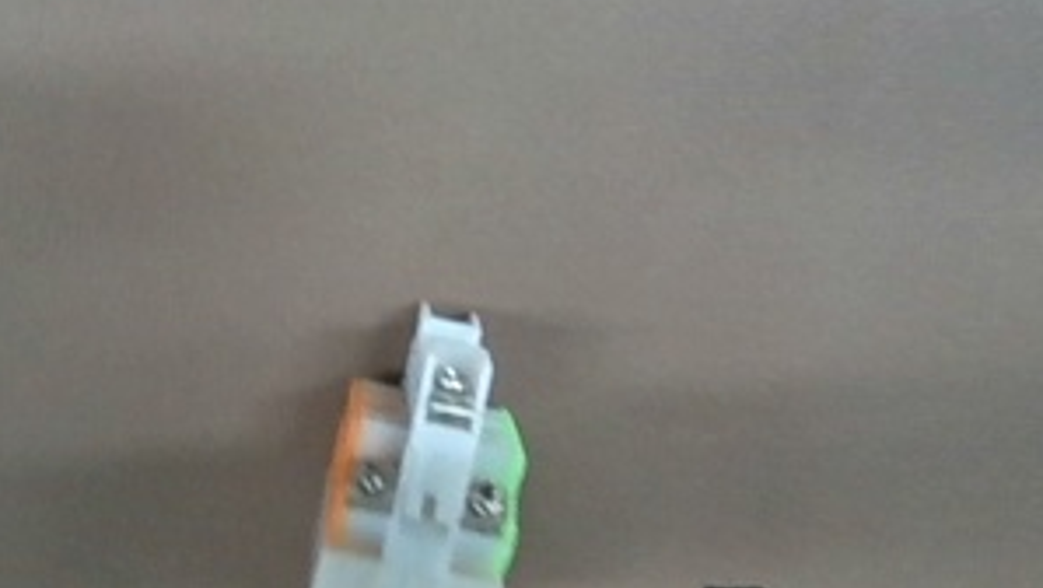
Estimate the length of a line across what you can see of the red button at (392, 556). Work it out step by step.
Real size ≈ 3.2 cm
Opposite edges: (317, 543), (510, 578)
Size in pixels = √((510 − 317)² + (578 − 543)²) = 196 px
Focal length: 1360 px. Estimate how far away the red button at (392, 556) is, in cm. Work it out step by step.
Distance = focal length × real size / size in pixels = 1360 × 3.2 / 196 = 22.2 cm
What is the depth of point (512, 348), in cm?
24.9
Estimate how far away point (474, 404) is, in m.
0.221
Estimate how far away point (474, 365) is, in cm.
22.3
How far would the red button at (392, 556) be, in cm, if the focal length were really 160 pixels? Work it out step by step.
Distance = focal length × real size / size in pixels = 160 × 3.2 / 196 = 2.6 cm
